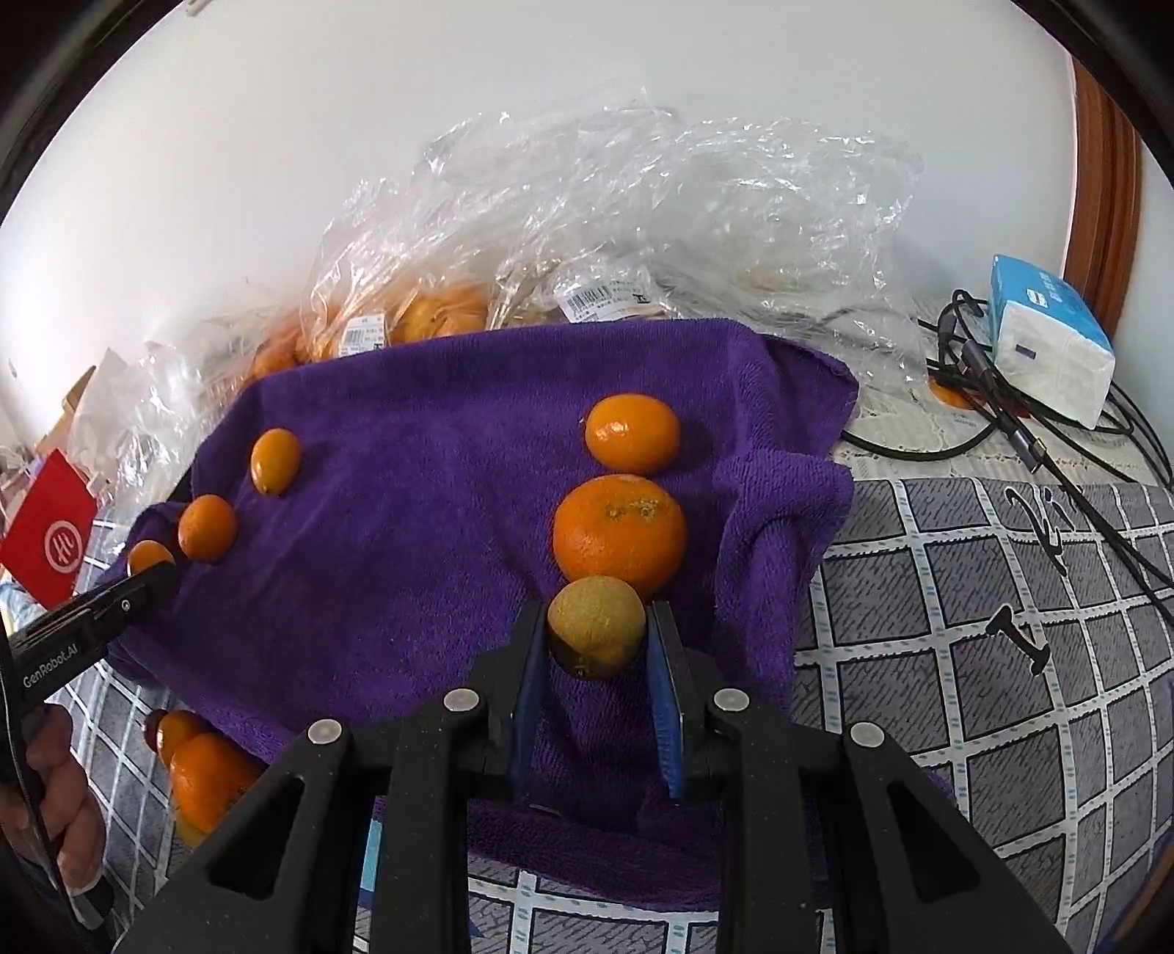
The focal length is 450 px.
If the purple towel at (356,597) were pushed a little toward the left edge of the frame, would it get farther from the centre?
yes

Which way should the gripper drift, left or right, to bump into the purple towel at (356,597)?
left

